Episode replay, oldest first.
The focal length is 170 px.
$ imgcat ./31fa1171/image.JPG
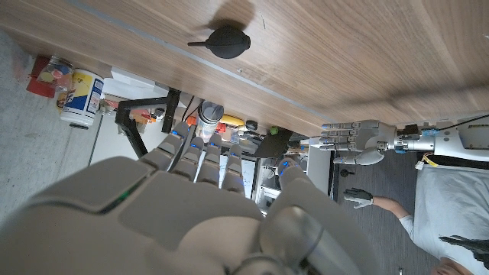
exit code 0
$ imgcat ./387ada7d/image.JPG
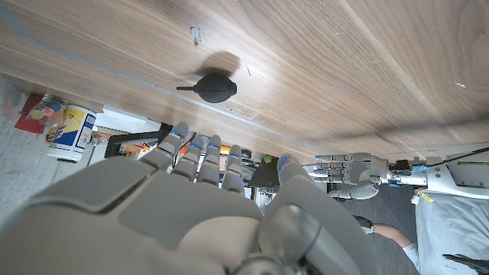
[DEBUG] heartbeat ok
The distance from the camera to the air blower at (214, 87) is 319 millimeters.
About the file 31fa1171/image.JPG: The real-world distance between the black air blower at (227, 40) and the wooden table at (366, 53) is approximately 276 millimeters.
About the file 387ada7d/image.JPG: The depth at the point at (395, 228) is 1231 millimeters.
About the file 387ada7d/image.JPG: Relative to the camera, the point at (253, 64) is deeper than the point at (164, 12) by 68 millimeters.
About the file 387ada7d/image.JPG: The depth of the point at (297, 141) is 649 millimeters.
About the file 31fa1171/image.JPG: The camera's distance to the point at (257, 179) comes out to 2619 millimeters.
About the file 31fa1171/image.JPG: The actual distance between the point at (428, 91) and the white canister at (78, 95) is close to 1180 millimeters.
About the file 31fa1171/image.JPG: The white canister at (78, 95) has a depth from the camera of 712 millimeters.
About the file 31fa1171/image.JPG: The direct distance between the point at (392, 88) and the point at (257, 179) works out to 2289 millimeters.
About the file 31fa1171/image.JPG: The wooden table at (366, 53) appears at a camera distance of 336 millimeters.
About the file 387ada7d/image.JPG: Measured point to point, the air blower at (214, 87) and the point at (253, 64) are 82 millimeters apart.
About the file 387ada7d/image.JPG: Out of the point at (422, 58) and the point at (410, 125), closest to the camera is the point at (422, 58).
